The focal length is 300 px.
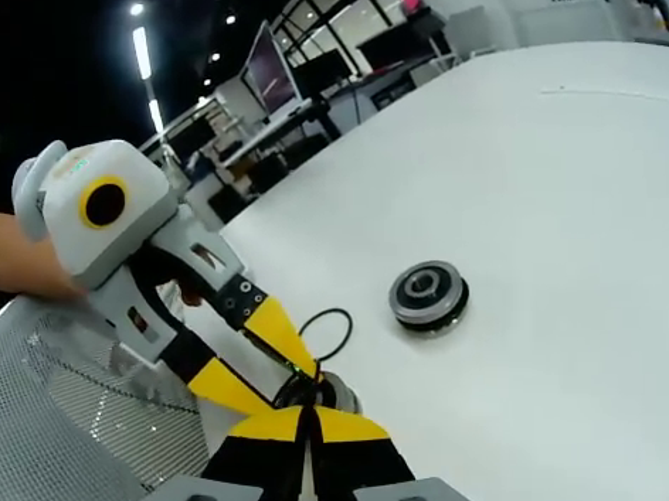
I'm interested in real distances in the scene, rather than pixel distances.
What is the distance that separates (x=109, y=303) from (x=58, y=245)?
0.04m

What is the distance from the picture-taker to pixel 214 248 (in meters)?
0.16

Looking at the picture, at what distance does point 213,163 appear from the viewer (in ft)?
10.40

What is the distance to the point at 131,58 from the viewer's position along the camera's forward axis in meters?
2.06

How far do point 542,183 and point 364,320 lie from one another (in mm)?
175

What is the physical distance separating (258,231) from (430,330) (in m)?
0.33

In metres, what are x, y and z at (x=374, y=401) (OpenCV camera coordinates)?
(0.021, 0.075, 0.135)

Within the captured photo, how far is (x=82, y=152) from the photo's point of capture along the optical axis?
110 millimetres

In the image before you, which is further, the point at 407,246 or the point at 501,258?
the point at 407,246

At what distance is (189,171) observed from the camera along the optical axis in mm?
3135

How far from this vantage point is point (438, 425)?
109mm

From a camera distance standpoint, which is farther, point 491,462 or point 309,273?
point 309,273

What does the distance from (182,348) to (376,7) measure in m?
3.49

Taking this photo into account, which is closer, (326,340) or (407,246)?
(326,340)

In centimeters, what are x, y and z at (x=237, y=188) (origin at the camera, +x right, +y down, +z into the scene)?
(-111.8, -72.3, 329.7)

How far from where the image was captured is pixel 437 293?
5.69 inches

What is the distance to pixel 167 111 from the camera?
11.664ft

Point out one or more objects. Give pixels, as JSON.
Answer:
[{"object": "rubber ring", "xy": [326, 321]}]
